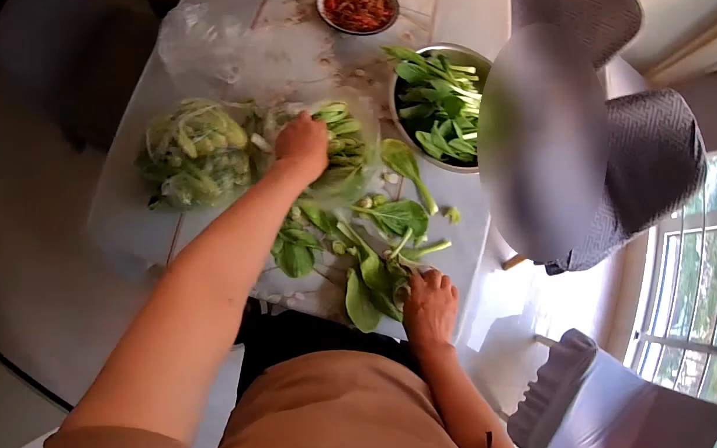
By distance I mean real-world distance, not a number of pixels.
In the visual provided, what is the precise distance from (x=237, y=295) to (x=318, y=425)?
0.499 feet

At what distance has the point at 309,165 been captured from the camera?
47.8cm

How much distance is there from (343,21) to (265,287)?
1.802ft

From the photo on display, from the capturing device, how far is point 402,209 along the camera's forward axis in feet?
2.132

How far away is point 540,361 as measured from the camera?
4.208 ft

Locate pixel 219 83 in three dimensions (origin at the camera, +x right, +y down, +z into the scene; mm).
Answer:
(-268, -278, 633)

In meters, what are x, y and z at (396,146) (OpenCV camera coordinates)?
(0.072, -0.141, 0.648)

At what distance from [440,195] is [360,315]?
0.268 m

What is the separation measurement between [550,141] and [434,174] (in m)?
0.701

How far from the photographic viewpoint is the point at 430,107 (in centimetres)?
58.6

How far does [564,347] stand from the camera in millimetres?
1170

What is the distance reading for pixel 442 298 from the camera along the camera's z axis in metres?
0.556

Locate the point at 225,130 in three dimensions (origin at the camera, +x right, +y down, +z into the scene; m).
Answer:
(-0.211, -0.152, 0.537)

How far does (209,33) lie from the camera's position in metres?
0.588

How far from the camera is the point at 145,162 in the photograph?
1.689 ft

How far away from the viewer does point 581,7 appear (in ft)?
3.067
